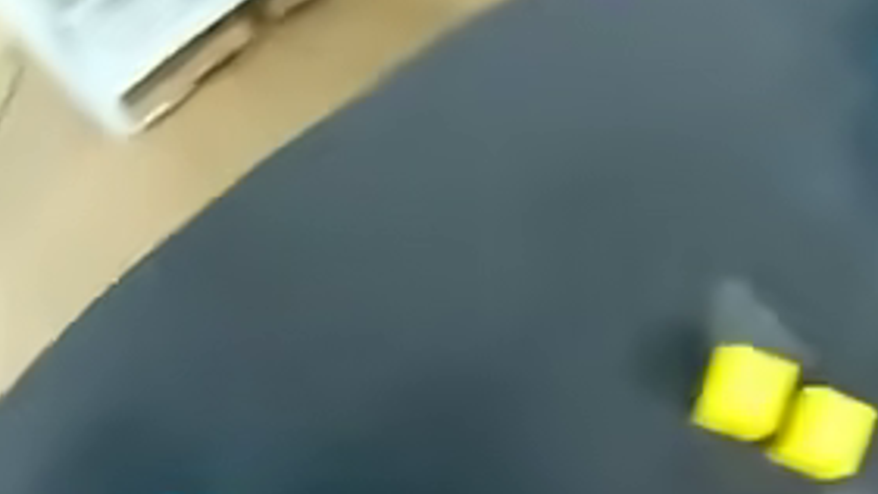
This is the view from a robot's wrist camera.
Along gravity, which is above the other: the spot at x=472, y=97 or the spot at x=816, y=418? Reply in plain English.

It's the spot at x=816, y=418.

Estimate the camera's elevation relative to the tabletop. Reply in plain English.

The camera is at 11.7 inches.

